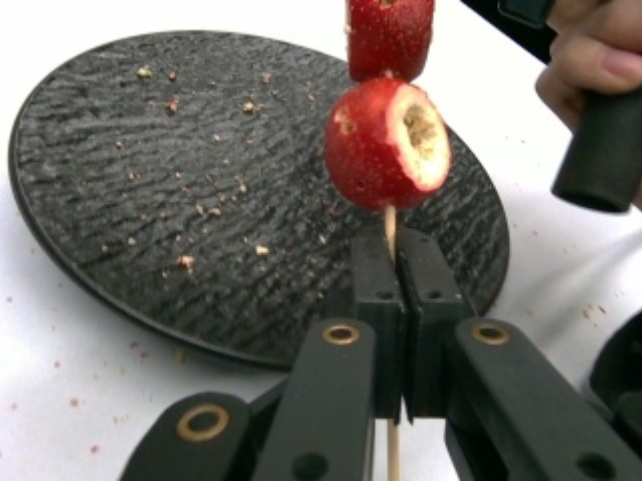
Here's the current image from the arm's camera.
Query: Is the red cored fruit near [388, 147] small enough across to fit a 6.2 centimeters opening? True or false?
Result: True
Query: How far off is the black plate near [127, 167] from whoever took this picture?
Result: 16.8 centimeters
